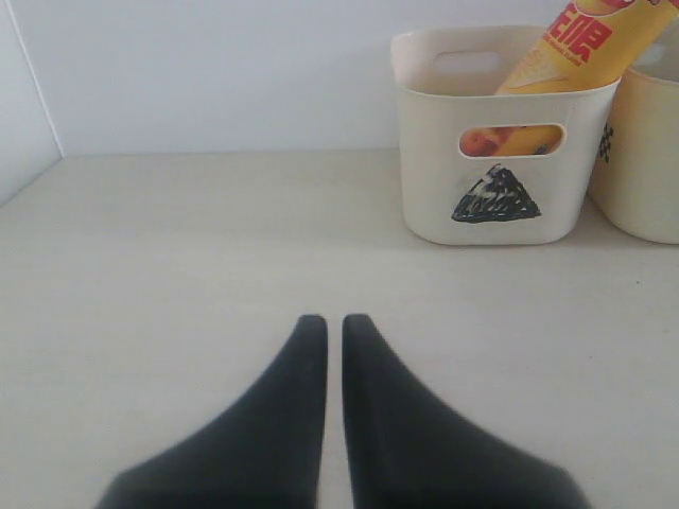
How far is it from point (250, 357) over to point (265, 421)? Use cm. It comes to 31.9 centimetres.
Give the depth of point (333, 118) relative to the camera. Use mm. Point (333, 118) sits about 671 millimetres away.
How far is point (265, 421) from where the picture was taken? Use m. Around 0.072 metres.
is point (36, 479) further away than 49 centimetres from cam nope
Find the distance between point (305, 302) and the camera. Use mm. It's roughly 430 millimetres from the lens.
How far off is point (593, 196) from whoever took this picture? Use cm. It's roughly 51.5 centimetres from the lens.
